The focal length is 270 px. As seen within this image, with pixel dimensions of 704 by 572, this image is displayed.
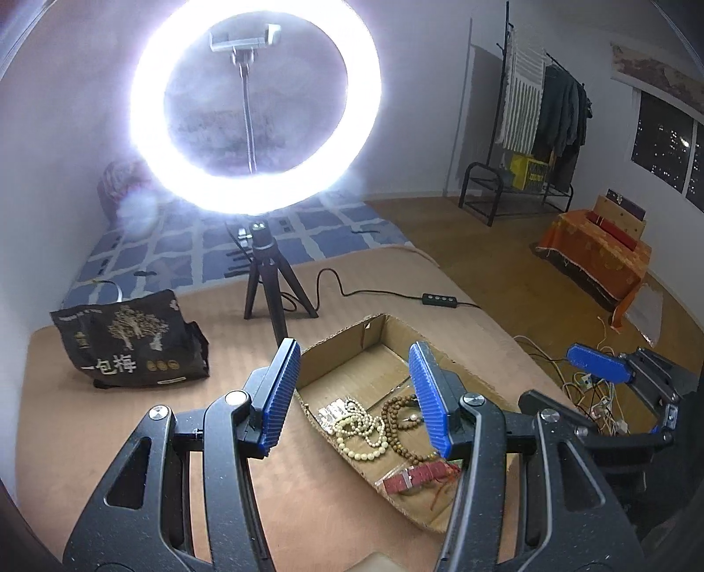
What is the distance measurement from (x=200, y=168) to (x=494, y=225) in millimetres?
1886

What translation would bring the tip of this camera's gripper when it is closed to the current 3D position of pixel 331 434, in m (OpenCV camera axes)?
(-0.026, 0.153, 0.155)

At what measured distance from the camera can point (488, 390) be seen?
282mm

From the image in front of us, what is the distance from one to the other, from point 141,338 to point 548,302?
144.2cm

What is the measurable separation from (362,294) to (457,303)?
0.622 feet

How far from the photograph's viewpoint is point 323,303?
485mm

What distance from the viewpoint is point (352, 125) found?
0.806ft

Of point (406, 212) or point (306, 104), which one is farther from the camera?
point (406, 212)

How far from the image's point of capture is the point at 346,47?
0.190m

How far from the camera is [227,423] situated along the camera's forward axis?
65 mm

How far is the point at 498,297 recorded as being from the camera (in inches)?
41.96

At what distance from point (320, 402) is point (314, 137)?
0.311m

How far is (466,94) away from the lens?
158.1cm

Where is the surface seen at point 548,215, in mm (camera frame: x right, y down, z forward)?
(1925, -616, 2111)

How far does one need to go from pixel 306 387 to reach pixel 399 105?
174.6cm

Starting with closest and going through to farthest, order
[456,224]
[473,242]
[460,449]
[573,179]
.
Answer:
[460,449] < [473,242] < [456,224] < [573,179]

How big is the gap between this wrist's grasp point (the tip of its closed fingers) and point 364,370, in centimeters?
25.5

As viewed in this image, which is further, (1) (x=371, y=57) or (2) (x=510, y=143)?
(2) (x=510, y=143)

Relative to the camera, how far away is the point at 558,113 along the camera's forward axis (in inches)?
51.61

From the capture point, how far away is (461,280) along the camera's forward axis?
45.39 inches

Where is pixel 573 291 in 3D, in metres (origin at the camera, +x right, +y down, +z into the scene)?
(1.236, 0.073, 1.146)

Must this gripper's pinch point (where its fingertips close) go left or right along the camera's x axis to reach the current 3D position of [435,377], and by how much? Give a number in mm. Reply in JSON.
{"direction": "right", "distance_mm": 31}

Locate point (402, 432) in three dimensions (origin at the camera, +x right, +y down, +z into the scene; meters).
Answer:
(0.062, 0.192, 0.294)

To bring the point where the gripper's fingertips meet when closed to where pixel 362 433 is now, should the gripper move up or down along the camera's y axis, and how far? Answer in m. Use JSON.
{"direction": "down", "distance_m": 0.154}

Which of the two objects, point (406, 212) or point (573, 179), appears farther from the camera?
point (573, 179)

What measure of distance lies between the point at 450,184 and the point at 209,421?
7.543 ft

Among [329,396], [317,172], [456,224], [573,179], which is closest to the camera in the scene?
[317,172]
